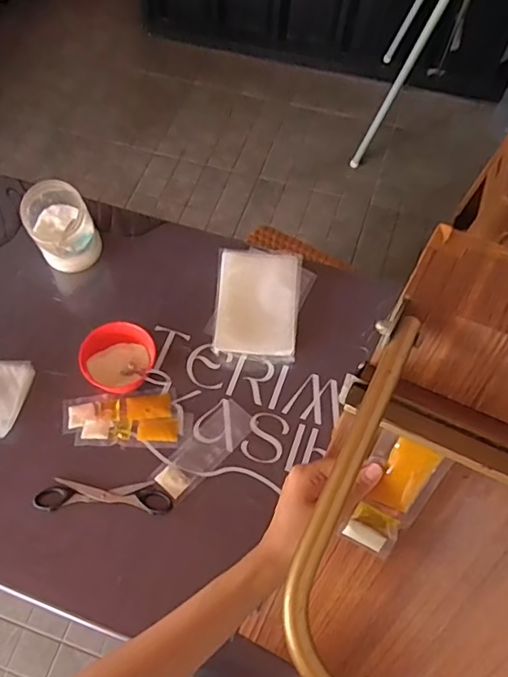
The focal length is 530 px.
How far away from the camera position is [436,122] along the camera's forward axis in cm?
211.1

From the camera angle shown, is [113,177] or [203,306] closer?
[203,306]

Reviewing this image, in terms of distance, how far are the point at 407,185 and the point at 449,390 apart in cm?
165.3

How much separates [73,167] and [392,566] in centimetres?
184.5

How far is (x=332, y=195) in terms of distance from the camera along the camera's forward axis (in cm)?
192.2

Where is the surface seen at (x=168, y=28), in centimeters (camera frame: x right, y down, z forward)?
(-35.0, -121.9, 227.3)

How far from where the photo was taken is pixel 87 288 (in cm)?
84.5

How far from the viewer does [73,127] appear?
199.5 centimetres

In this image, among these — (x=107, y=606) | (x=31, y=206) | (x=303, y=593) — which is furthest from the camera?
(x=31, y=206)

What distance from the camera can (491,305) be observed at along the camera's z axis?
40.5 centimetres

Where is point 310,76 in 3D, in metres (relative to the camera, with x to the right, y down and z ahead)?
(0.206, -0.999, 2.236)

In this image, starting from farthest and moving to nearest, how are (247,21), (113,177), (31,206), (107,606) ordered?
(247,21) > (113,177) > (31,206) > (107,606)

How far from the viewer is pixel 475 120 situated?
208.0 cm

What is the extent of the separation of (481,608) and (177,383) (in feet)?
1.509

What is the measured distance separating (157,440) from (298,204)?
4.489ft

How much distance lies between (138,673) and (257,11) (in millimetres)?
2334

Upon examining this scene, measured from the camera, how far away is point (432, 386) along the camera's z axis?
41.6cm

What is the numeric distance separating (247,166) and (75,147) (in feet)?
2.036

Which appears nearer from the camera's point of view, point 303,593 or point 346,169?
point 303,593

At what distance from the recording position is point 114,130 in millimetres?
1994

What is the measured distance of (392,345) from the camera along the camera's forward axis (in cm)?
37.4

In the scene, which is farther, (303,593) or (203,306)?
(203,306)

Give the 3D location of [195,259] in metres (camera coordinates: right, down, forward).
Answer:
(-0.093, -0.119, 0.838)
